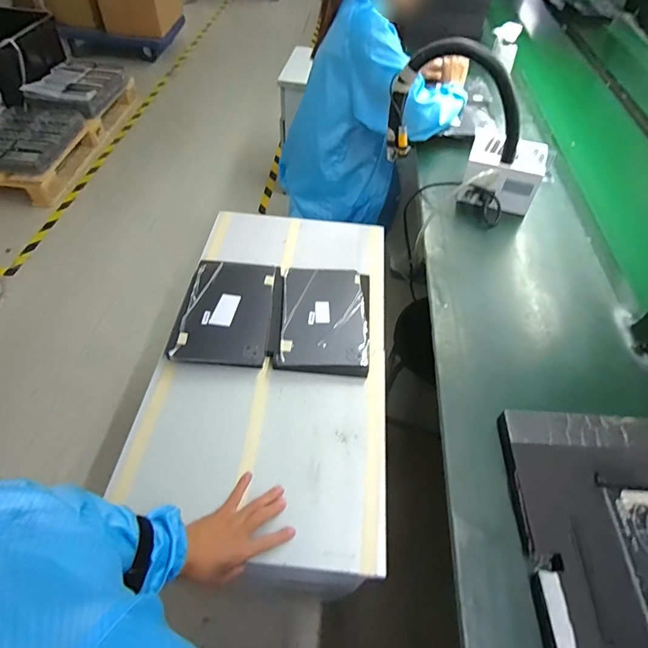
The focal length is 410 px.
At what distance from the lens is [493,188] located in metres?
0.891

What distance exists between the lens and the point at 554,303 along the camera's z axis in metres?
0.786

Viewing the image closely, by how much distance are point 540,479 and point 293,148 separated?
111.8cm

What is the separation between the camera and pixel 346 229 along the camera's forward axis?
1071 millimetres

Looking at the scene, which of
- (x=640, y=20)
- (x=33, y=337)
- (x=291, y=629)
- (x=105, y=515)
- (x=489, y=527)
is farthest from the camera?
(x=640, y=20)

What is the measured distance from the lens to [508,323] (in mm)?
769

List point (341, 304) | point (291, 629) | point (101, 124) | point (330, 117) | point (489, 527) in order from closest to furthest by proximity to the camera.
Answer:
point (489, 527) < point (341, 304) < point (291, 629) < point (330, 117) < point (101, 124)

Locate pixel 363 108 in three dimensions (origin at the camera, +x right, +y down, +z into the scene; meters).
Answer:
(0.101, -0.548, 1.053)

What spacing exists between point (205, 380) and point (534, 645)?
0.589m

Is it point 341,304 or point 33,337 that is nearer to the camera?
point 341,304

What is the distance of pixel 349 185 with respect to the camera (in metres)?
1.256

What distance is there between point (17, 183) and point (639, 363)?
2.243 m

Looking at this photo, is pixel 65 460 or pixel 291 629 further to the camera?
pixel 65 460

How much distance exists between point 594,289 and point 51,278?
176.1 cm

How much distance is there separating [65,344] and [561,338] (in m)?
1.483

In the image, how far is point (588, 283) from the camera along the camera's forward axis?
0.799m

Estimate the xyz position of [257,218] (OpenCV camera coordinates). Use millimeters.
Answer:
(-173, -275, 1077)

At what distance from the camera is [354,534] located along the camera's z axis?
24.38 inches

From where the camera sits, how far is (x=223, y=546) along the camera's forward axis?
0.565 metres

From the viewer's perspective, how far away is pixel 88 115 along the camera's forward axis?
80.96 inches

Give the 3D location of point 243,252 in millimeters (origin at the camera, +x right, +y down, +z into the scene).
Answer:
(-189, -169, 974)

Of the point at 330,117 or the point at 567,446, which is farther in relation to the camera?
the point at 330,117

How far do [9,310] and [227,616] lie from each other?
1248mm
